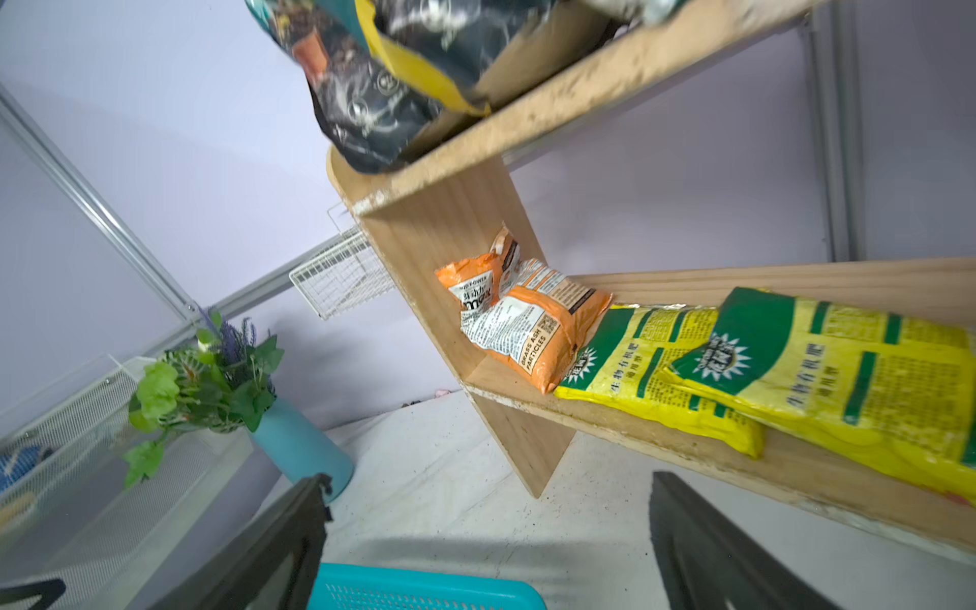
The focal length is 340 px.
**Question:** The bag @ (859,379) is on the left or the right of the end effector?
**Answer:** right

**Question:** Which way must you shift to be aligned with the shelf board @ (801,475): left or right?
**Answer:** right

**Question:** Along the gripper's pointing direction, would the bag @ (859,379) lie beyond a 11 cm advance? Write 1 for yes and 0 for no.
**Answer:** 0

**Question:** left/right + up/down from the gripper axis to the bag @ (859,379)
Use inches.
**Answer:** 7 in right and 1 in down

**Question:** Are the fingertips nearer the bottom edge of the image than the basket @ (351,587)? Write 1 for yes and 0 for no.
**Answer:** 0

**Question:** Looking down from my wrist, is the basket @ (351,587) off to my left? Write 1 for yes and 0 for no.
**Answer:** 1

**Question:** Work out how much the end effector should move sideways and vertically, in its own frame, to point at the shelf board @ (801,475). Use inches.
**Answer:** 7 in right and 3 in down

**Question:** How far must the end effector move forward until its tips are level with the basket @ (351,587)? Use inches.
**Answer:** 6 in

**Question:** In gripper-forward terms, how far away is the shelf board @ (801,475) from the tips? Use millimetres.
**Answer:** 60 mm

